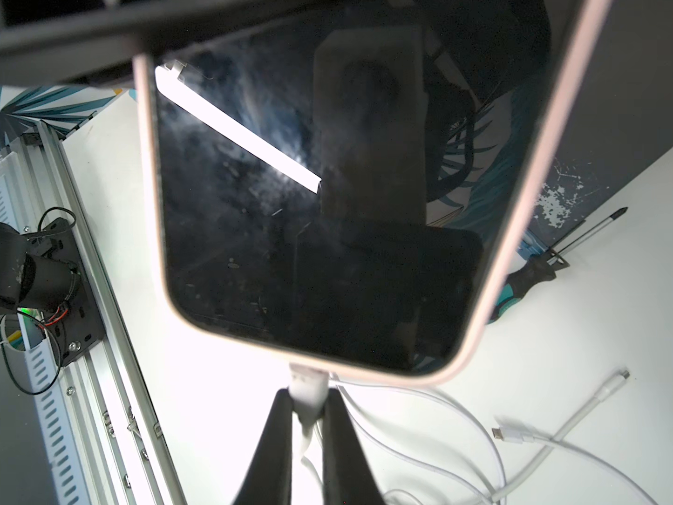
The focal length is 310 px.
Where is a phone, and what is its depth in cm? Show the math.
Position in the image: (352, 133)
Endpoints: (144, 167), (548, 167)
Span in the image = 548 − 144 = 404 px
Physical span ≈ 7.9 cm
Depth = focal length × physical span / span in the image = 310 × 7.9 / 404 = 6.1 cm
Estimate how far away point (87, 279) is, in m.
0.447
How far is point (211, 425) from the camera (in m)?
0.356
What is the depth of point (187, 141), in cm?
6.6
